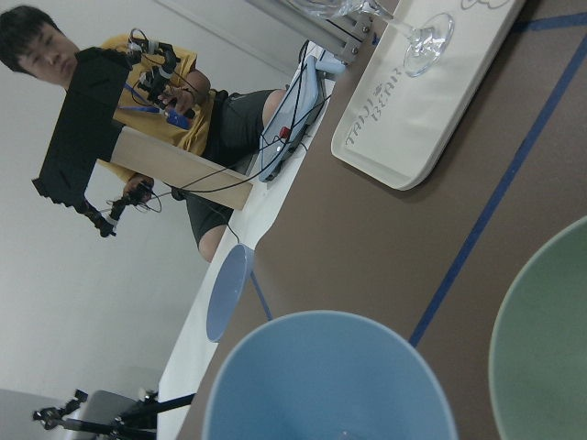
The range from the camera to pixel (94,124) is 1113 millimetres.
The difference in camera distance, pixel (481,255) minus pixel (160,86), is -947 millimetres.
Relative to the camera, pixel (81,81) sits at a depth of 1070 millimetres.
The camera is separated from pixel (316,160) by 626 millimetres.
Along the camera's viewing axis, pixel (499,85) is 341 millimetres out.
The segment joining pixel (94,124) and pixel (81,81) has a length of 109 millimetres.
